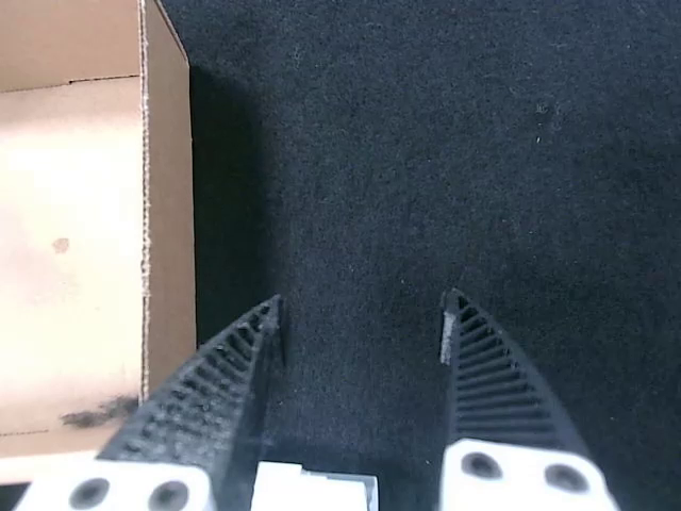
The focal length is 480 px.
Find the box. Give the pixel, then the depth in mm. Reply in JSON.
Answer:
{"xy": [165, 213], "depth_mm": 160}

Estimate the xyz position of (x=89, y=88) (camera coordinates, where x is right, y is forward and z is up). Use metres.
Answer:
(-0.104, 0.206, 0.068)

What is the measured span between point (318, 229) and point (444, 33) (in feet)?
0.323

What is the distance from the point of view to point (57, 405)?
178 millimetres

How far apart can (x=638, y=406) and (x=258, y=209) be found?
151 millimetres

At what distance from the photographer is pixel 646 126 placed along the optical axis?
0.612 feet

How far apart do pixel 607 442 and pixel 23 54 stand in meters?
0.253

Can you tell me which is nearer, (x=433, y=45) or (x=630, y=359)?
(x=630, y=359)

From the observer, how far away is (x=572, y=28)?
0.199m

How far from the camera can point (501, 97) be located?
0.633ft

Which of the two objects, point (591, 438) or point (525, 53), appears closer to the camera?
point (591, 438)

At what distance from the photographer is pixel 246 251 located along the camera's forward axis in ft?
0.603

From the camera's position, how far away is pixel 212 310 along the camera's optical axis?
179mm

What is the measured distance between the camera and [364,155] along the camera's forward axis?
0.623ft

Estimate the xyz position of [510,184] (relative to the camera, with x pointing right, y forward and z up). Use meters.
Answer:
(0.067, 0.184, 0.025)

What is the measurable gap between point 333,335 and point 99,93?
14.2cm

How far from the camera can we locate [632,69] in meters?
0.193

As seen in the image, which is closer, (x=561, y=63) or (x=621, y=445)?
(x=621, y=445)
